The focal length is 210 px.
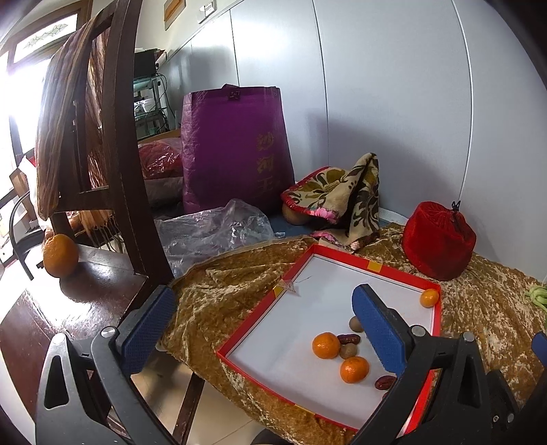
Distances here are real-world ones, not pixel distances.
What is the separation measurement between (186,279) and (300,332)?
0.21m

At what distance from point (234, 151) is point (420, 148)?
1.370 ft

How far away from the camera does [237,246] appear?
37.4 centimetres

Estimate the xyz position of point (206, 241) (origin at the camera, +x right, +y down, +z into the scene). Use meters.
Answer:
(-0.107, 0.033, 0.389)

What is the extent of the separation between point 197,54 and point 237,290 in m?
1.12

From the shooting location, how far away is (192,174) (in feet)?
1.34

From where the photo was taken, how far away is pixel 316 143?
582 millimetres

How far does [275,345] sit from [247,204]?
10.91 inches

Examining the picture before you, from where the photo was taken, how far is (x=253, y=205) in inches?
18.15

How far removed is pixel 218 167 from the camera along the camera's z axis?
397 mm

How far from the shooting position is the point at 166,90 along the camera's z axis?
120.0 cm

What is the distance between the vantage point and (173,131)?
0.97 m

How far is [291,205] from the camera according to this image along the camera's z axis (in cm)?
45.1

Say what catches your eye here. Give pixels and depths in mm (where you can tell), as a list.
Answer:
- wooden chair (113, 137): 203 mm
- red-rimmed box lid (345, 255): 351 mm
- purple bag (236, 147): 381 mm
- clear plastic bag (212, 233)
- larger orange (60, 255)

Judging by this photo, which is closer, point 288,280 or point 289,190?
point 288,280

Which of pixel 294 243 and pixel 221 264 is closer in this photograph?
pixel 221 264

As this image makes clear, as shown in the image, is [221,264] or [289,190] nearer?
[221,264]

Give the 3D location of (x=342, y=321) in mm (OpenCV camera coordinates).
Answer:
(113, 139, 263)
